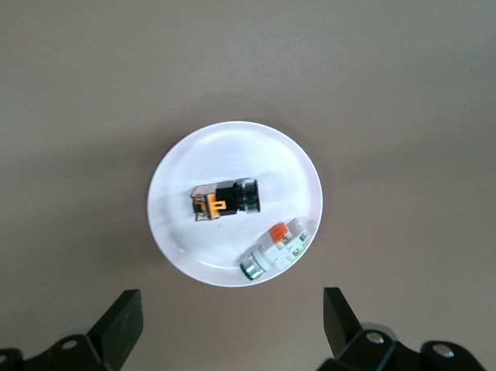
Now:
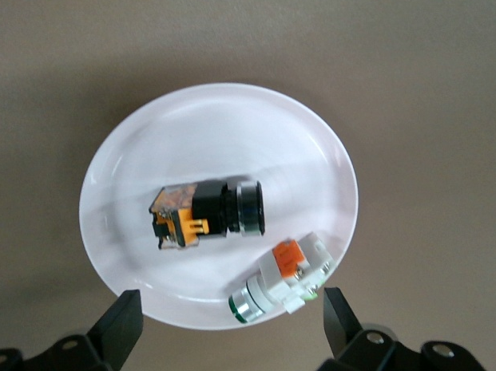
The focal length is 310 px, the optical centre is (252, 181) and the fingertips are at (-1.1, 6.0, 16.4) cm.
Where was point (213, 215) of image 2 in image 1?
[228, 197]
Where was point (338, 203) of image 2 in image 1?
[310, 197]
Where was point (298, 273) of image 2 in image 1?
[284, 240]
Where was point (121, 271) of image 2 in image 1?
[170, 242]
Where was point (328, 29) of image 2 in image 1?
[294, 88]
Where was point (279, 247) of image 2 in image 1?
[273, 228]
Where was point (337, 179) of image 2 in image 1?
[308, 181]
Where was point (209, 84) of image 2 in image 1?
[225, 122]
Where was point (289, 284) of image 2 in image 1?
[278, 247]
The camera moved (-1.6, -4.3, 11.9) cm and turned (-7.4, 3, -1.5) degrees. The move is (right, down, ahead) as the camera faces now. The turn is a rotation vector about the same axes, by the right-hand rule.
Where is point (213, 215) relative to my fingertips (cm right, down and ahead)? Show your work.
Same point in image 1: (228, 197)
Lens distortion: small
With the camera's turn undone = (228, 197) rotated by (7.4, -3, 1.5) degrees = (212, 156)
Disparity in y = 156 - 215 = -59 px
Pixels from centre = 156 - 181 = -25 px
Depth = (focal length · move down - pixels from centre · move ahead) / disparity = (310 · (-4.3) - (-25) · 11.9) / (-59) = (-1333 - (-297.5)) / (-59) = -1035.5 / (-59) = 17.6 cm
Right of the camera = (x - centre x) · depth / focal length = (213 - 252) · 17.6 / 310 = -2.2 cm
Down from the camera = (y - centre y) · depth / focal length = (215 - 181) · 17.6 / 310 = 1.9 cm
Offset = (right, down, depth) - fingertips = (-2.2, 1.9, 17.6) - (-1.1, 6.0, 16.4) = (-1.1, -4.1, 1.2) cm
Between the fingers? no
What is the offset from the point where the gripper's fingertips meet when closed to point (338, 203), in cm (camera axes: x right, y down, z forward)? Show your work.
Same point in image 1: (310, 197)
Lens distortion: small
With the camera's turn undone = (310, 197) rotated by (7.4, -3, 1.5) degrees = (293, 158)
Disparity in x = 293 - 338 = -45 px
Pixels from centre = 293 - 252 = 41 px
Depth = (focal length · move right - pixels from centre · move ahead) / disparity = (310 · (-1.6) - 41 · 11.9) / (-45) = (-496 - 487.9) / (-45) = -983.9 / (-45) = 21.9 cm
Right of the camera = (x - centre x) · depth / focal length = (338 - 252) · 21.9 / 310 = 6.1 cm
Down from the camera = (y - centre y) · depth / focal length = (203 - 181) · 21.9 / 310 = 1.6 cm
Offset = (right, down, depth) - fingertips = (6.1, 1.6, 21.9) - (-1.1, 6.0, 16.4) = (7.2, -4.4, 5.5) cm
Between the fingers? no
